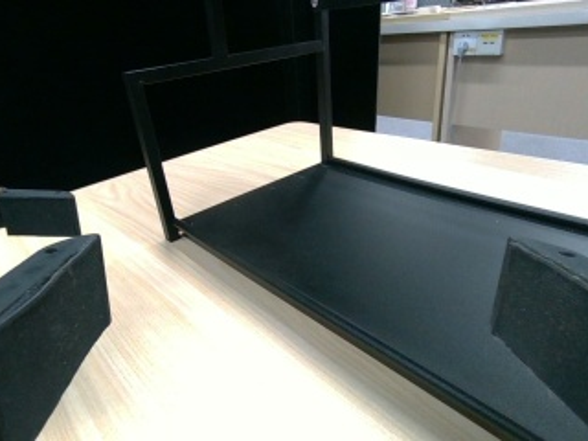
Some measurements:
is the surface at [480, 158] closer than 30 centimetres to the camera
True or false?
false
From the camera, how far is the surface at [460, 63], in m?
1.551 metres
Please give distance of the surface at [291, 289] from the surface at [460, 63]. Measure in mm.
1577 millimetres
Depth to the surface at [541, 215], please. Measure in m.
0.305 metres
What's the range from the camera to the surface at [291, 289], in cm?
24.8 centimetres
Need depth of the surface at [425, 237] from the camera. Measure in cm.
29.4 centimetres
